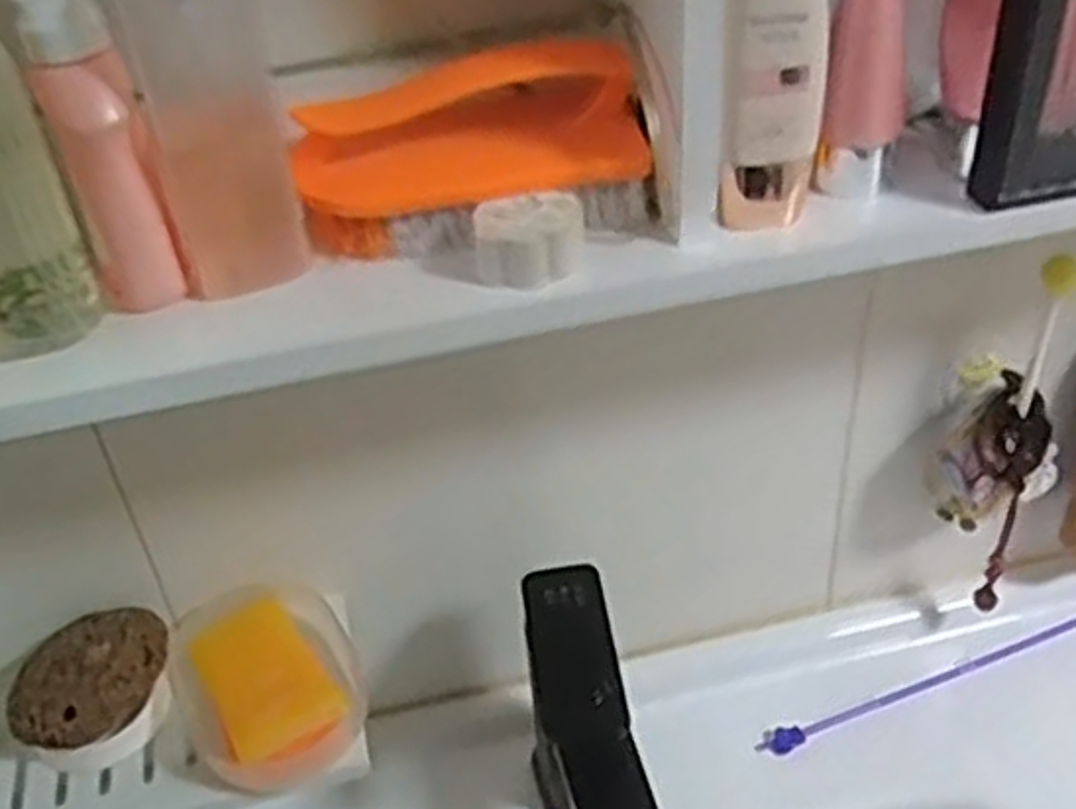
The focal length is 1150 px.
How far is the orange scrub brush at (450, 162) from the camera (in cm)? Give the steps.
Edges: (303, 202), (636, 100)
Physical span across the line of sight: about 13.7 cm
Span in the image = sqrt((636 - 303)^2 + (202 - 100)^2) = 348 px
Depth = focal length * physical span / span in the image = 1150 * 13.7 / 348 = 45.3 cm
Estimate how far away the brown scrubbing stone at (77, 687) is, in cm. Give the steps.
Edges: (9, 732), (166, 626)
Physical span across the line of sight: about 9.6 cm
Span in the image = sqrt((166 - 9)^2 + (732 - 626)^2) = 189 px
Depth = focal length * physical span / span in the image = 1150 * 9.6 / 189 = 58.4 cm
